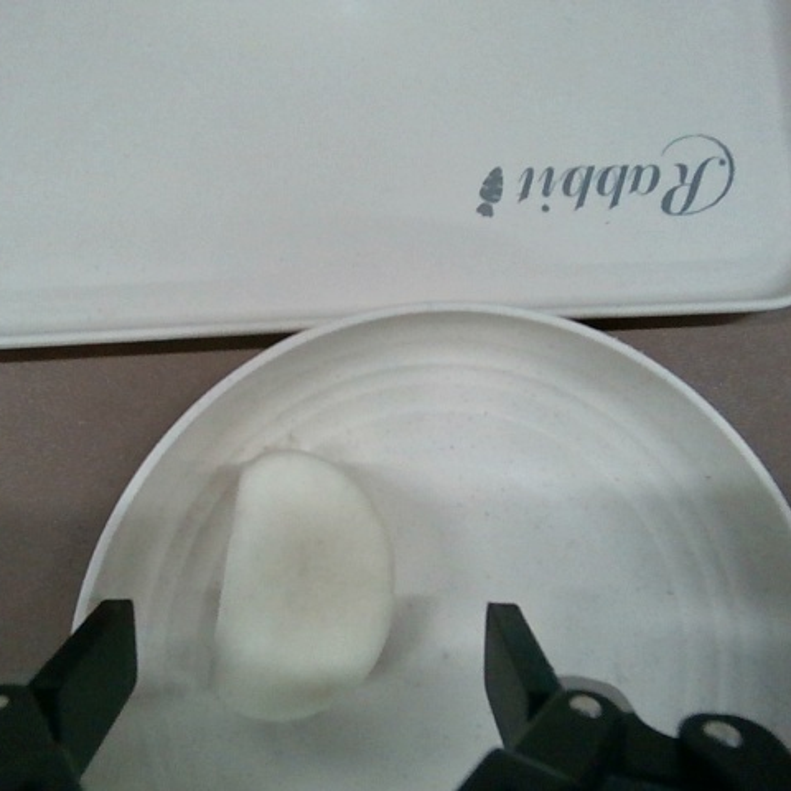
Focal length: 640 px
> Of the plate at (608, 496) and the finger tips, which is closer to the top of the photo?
The plate at (608, 496)
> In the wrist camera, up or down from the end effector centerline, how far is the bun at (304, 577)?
Up: 2.0 cm
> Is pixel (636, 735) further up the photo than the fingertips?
No
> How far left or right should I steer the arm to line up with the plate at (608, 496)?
Right: 8.5 cm
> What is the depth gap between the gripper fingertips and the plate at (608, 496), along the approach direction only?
Approximately 2.3 cm
